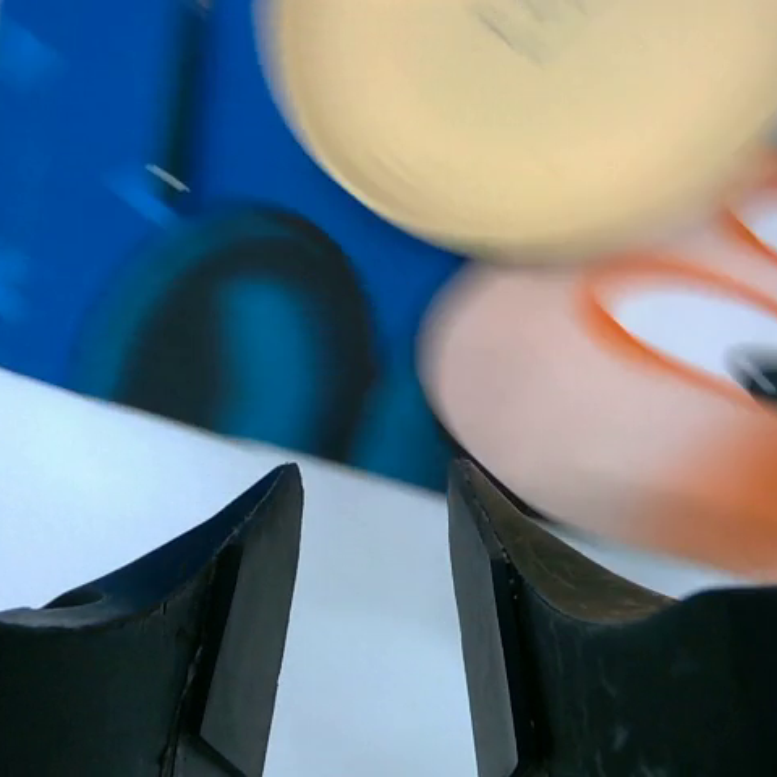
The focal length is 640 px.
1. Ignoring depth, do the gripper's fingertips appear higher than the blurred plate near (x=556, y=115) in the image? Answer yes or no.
No.
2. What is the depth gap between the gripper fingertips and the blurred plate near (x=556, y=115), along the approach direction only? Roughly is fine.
0.14 m.
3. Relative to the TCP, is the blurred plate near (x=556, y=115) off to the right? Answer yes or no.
Yes.
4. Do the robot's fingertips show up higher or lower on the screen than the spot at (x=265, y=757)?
Higher.
